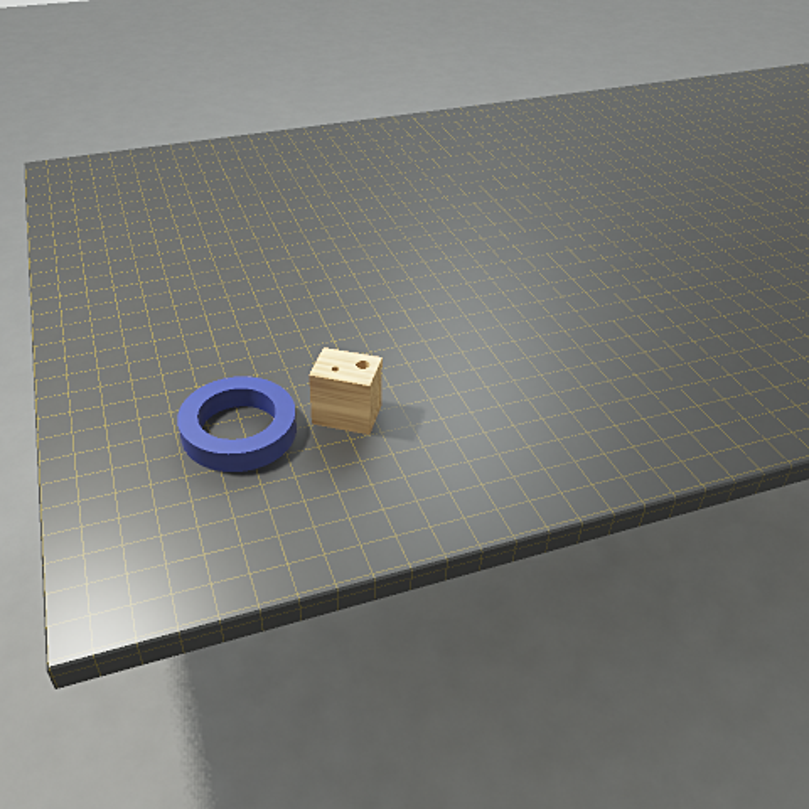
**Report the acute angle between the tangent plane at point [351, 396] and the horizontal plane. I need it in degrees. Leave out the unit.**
90

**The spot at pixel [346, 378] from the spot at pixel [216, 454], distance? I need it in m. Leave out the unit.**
0.14

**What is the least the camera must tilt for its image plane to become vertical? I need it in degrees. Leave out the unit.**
40

